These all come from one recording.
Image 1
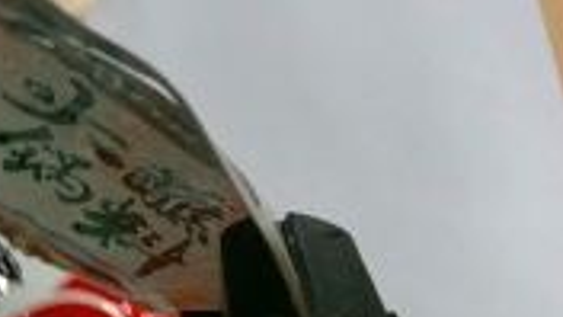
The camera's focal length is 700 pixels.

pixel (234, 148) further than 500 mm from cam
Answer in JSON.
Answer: {"result": false}
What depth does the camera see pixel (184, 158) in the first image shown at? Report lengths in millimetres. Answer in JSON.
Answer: {"result_mm": 103}
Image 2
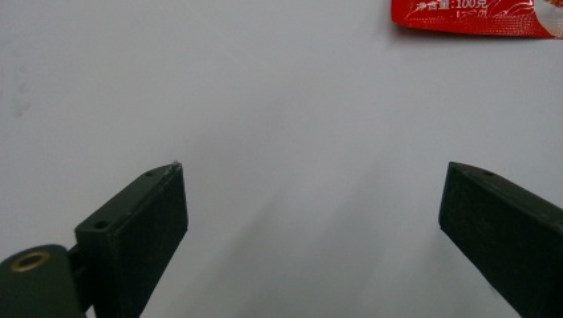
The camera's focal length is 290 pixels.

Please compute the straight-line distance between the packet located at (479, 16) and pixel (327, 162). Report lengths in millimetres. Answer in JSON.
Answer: {"result_mm": 123}
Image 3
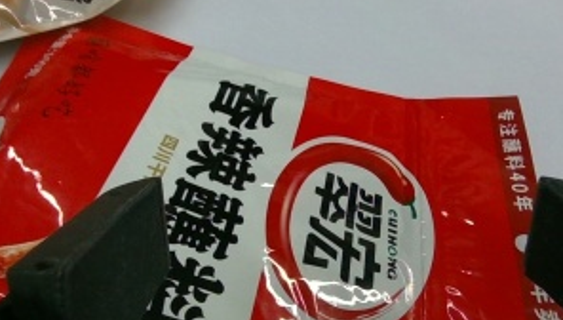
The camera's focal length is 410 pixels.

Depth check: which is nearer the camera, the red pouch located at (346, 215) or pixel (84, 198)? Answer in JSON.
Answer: {"result": "pixel (84, 198)"}
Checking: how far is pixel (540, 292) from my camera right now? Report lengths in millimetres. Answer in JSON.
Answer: {"result_mm": 132}
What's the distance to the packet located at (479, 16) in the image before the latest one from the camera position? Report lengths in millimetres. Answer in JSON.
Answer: {"result_mm": 163}
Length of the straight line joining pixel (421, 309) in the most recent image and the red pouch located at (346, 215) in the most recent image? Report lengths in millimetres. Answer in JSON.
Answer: {"result_mm": 42}
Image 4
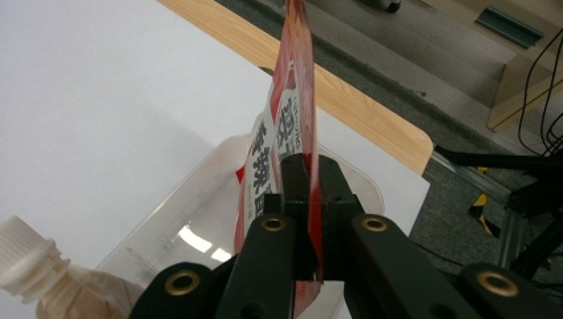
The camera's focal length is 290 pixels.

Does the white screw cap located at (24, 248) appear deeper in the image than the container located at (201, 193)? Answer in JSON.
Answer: {"result": false}
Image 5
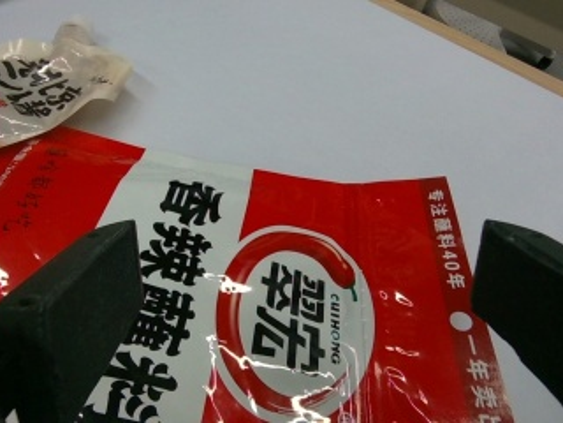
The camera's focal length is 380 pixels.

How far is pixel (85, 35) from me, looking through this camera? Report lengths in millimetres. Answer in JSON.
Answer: {"result_mm": 237}
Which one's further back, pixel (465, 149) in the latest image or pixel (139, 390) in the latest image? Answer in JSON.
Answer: {"result": "pixel (465, 149) in the latest image"}
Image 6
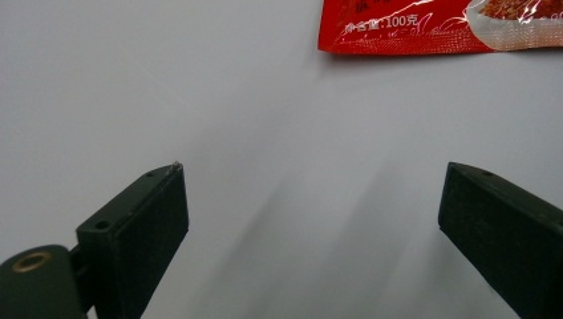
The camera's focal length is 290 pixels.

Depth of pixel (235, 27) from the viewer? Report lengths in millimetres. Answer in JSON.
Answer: {"result_mm": 194}
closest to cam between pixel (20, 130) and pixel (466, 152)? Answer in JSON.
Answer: {"result": "pixel (466, 152)"}
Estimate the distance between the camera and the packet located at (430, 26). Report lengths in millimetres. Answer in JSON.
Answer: {"result_mm": 147}
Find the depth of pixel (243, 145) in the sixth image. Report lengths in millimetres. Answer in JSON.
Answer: {"result_mm": 151}
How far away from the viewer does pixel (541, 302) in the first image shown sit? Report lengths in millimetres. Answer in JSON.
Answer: {"result_mm": 387}
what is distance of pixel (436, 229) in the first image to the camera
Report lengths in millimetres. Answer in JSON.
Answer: {"result_mm": 368}
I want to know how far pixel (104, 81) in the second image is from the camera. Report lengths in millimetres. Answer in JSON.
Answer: {"result_mm": 198}
